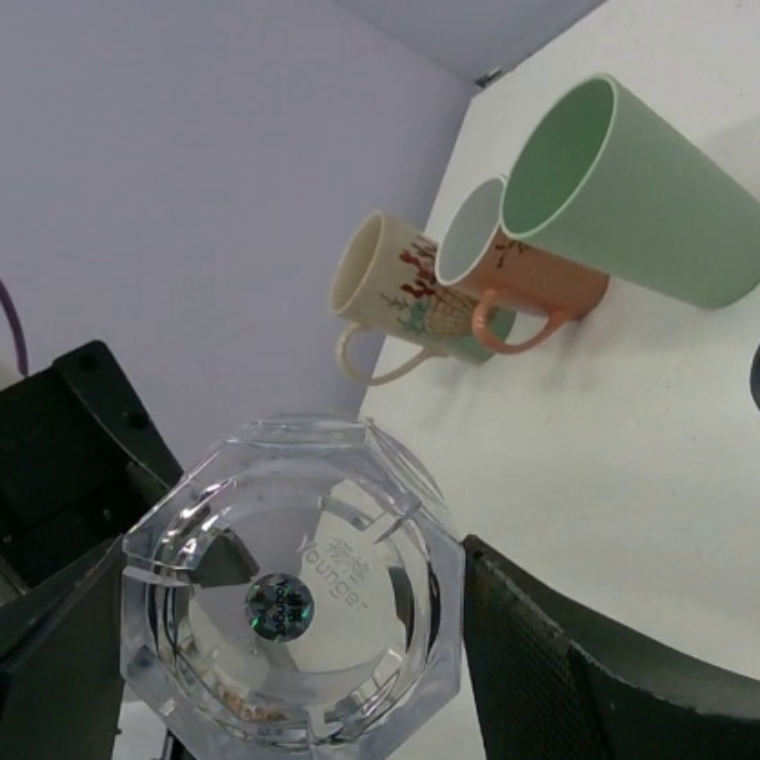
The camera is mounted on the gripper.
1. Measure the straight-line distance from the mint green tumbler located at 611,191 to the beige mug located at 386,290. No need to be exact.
9 inches or so.
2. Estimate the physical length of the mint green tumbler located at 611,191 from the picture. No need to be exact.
Estimated 6 inches.
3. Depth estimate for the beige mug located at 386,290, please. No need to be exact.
22 inches, roughly.
